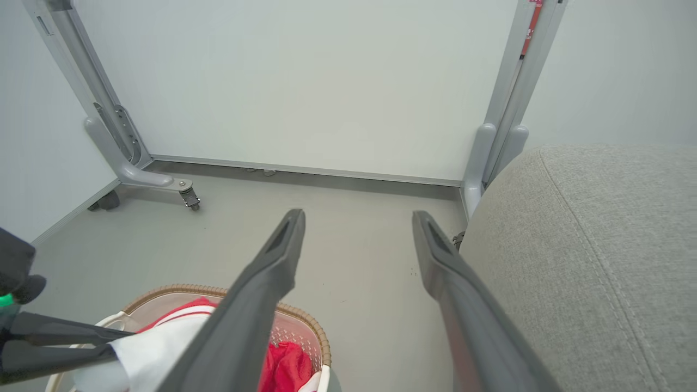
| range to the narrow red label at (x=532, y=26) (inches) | 18.2 |
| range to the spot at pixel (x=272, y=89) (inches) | 24.4 |
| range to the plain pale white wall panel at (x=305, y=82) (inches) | 23.5 |
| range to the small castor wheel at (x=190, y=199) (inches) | 27.4 |
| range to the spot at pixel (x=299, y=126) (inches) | 26.3 |
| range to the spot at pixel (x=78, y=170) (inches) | 23.9 |
